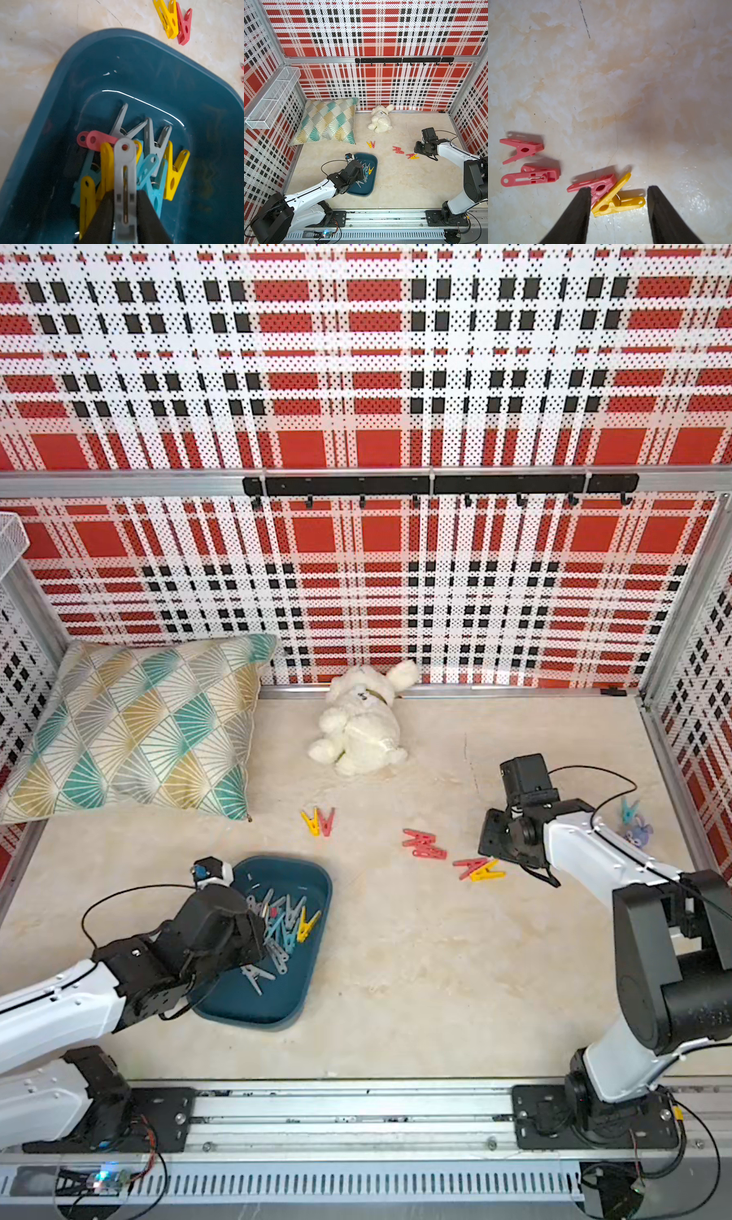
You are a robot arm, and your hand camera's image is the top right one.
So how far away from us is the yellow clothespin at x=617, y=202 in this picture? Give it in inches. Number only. 5.6
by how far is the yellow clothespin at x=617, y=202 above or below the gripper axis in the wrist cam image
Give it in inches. down by 1.9
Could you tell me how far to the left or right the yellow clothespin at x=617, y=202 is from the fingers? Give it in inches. left by 0.2
